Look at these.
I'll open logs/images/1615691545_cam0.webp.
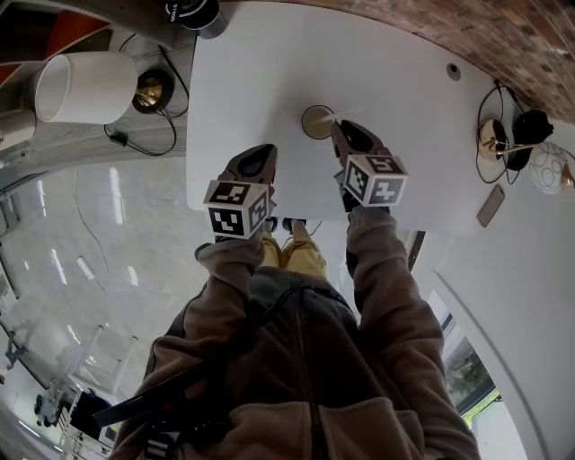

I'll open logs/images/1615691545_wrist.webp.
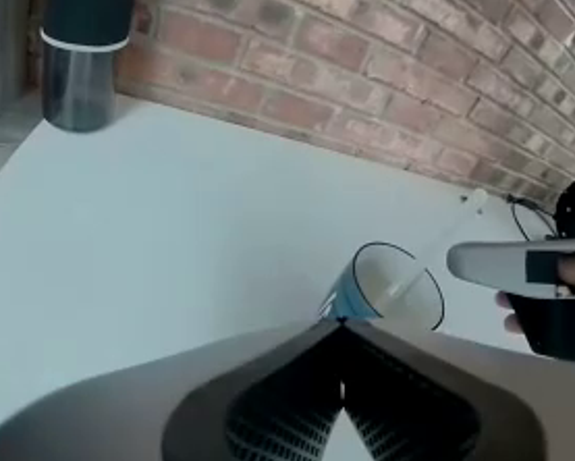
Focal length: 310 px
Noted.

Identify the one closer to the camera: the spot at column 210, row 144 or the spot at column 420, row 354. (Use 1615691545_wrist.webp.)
The spot at column 420, row 354

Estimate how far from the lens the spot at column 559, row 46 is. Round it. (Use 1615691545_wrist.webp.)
0.39 metres

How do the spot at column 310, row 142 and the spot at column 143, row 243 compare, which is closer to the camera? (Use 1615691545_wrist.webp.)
The spot at column 143, row 243

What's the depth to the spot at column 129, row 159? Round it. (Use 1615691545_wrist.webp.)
0.33 metres

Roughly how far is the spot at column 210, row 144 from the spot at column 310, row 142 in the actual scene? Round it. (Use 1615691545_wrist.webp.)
0.17 metres

